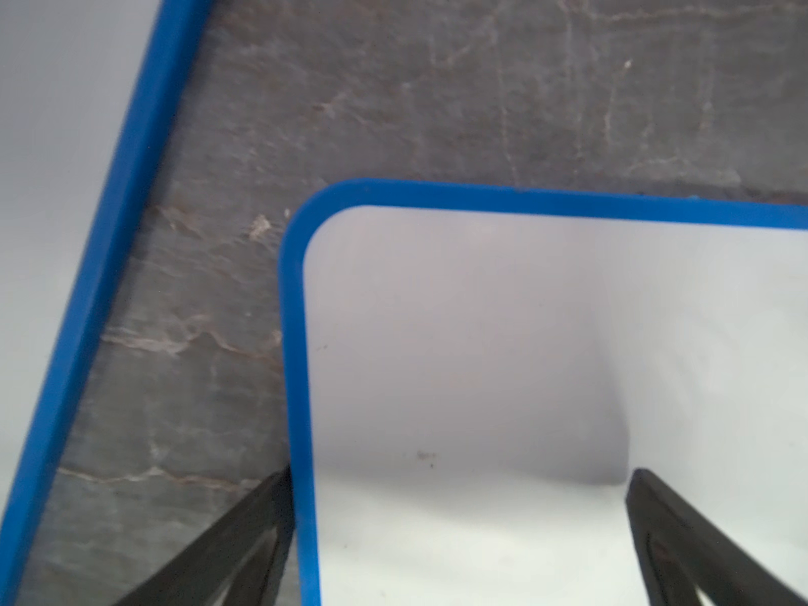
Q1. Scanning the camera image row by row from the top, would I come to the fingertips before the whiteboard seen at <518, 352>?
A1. No.

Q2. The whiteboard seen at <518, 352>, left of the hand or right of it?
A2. Pretty sure it's right.

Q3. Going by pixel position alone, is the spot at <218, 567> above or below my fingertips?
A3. In the picture, the spot at <218, 567> is below the fingertips.

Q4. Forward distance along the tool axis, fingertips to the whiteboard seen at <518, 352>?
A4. 14 millimetres forward.

